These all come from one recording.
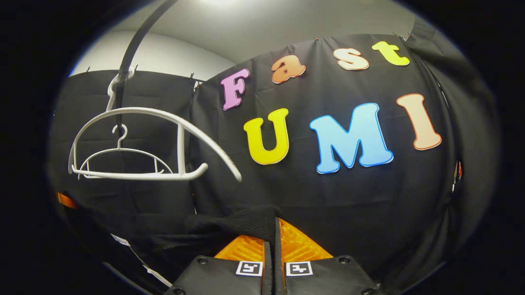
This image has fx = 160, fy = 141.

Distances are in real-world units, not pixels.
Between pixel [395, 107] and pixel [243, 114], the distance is 37.8 inches.
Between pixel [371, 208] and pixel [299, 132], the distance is 23.4 inches.
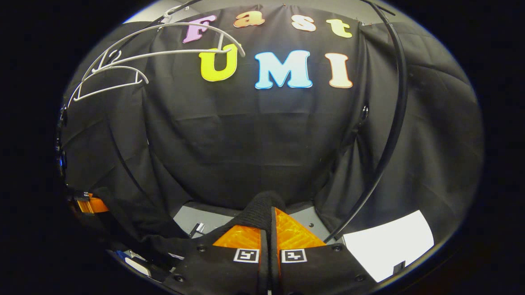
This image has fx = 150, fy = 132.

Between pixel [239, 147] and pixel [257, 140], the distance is 6.0 inches.
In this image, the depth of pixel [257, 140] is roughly 40.3 inches.
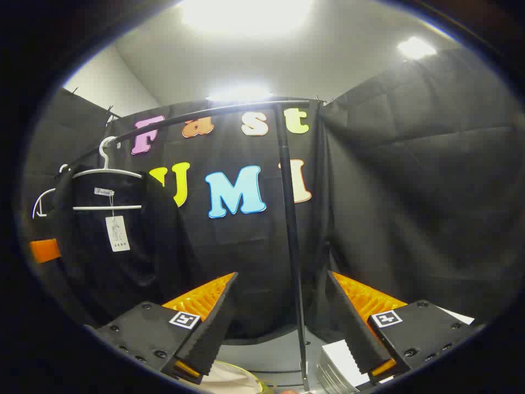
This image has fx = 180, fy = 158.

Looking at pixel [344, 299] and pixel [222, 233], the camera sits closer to pixel [344, 299].
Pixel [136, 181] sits 14.6 inches from the camera.
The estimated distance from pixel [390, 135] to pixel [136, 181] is 36.2 inches.
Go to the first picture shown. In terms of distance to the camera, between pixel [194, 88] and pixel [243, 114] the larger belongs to pixel [194, 88].
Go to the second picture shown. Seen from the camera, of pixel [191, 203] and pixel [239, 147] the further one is pixel [191, 203].
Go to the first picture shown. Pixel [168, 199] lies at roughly 34.6 inches from the camera.
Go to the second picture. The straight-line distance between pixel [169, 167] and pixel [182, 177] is 6.6 inches.
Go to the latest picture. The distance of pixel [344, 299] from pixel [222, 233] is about 40.8 inches.
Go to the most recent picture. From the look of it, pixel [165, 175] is 43.5 inches from the camera.
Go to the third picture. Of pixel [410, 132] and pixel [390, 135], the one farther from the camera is pixel [390, 135].
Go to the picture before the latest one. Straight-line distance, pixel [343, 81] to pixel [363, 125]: 14.4 inches.
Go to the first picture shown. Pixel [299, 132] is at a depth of 31.8 inches.
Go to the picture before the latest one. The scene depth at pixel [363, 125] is 30.6 inches.
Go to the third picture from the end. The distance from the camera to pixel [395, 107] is 19.4 inches.
